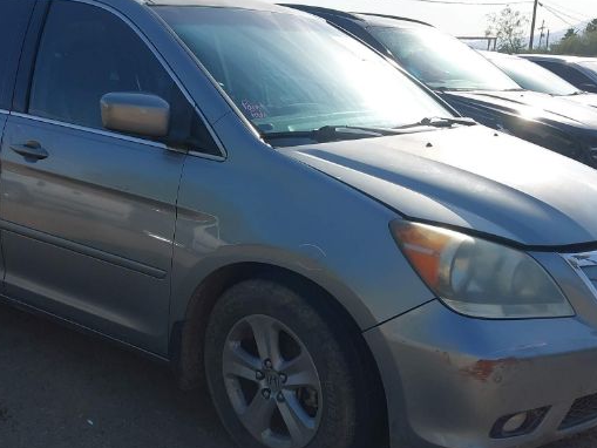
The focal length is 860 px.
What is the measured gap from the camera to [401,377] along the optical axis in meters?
2.88

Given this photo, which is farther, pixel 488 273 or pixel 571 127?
pixel 571 127

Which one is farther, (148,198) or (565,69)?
(565,69)

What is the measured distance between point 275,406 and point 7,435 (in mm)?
1196

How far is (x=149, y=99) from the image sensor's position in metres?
3.38

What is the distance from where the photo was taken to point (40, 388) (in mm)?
4038

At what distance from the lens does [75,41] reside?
158 inches

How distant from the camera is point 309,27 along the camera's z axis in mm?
4493

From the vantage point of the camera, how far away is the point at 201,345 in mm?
3555

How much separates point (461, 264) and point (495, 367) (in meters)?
0.35

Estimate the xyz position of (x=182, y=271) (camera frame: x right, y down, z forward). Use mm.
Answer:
(-463, 189, 3415)

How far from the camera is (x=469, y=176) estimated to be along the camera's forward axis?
3.28 meters

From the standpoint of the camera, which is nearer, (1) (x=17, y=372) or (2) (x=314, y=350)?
(2) (x=314, y=350)

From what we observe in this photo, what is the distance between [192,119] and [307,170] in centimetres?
59

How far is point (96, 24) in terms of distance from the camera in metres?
3.95

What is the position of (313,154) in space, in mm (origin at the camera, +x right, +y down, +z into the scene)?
(56, -264, 3297)

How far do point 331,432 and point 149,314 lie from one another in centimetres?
98

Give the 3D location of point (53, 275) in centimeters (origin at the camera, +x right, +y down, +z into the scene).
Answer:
(-114, 24, 394)

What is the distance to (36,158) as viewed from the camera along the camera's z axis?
12.8 ft

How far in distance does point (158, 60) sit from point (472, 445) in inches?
79.0

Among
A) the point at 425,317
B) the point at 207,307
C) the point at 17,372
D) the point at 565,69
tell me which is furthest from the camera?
the point at 565,69

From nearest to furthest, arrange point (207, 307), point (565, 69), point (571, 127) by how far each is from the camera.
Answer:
point (207, 307) → point (571, 127) → point (565, 69)

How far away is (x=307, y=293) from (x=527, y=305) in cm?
74
